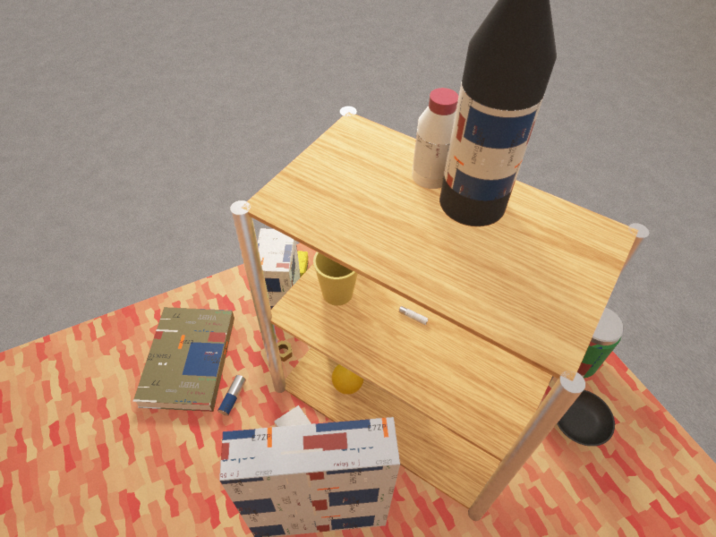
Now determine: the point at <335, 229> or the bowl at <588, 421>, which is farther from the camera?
bowl at <588, 421>
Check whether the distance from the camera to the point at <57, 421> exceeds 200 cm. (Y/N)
N
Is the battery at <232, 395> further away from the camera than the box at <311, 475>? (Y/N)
Y
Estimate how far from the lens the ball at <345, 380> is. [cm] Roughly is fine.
90
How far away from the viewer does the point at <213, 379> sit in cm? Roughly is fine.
93
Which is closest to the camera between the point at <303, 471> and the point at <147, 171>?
point at <303, 471>
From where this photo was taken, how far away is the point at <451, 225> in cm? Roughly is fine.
59
